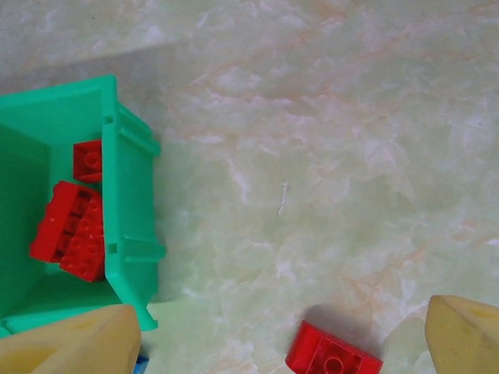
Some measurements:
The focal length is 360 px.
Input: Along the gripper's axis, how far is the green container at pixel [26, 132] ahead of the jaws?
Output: 22 centimeters
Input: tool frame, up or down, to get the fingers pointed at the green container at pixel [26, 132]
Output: down
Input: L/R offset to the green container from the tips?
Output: 21 centimeters left
